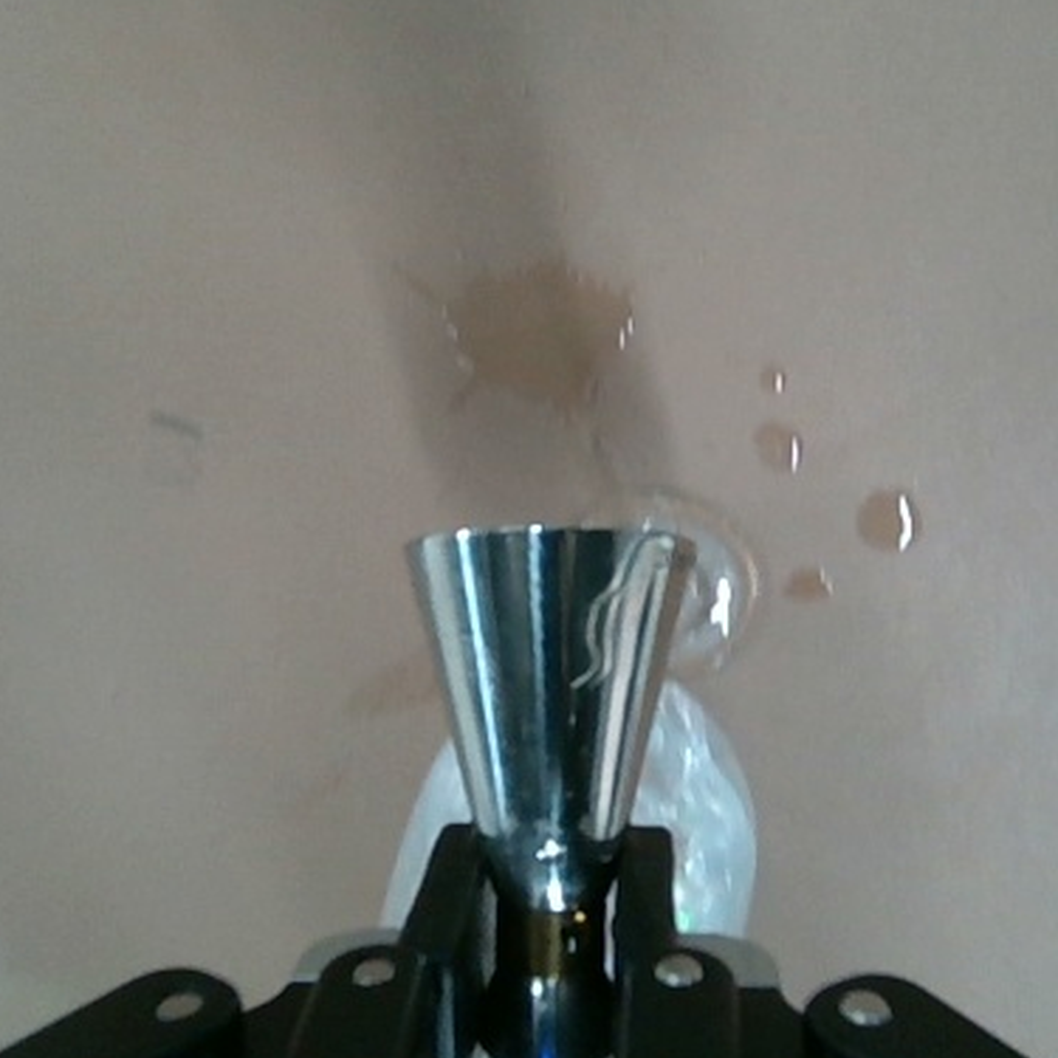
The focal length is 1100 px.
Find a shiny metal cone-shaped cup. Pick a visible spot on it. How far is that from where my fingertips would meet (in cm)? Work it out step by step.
Where the fingertips would meet: pixel (552, 933), depth: about 16.4 cm
Shiny metal cone-shaped cup: pixel (551, 619), depth: about 13.5 cm
Ahead = object depth - fingertip depth = 13.5 - 16.4 = -2.9 cm
Right of the fingertips: about 0.2 cm
Down from the fingertips: about -5.0 cm
Total distance = sqrt(ahead^2 + right^2 + down^2) = sqrt((-2.9)^2 + 0.2^2 + (-5.0)^2) = 5.8 cm
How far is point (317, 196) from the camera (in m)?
0.346
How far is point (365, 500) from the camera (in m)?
0.382
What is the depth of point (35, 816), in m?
0.457
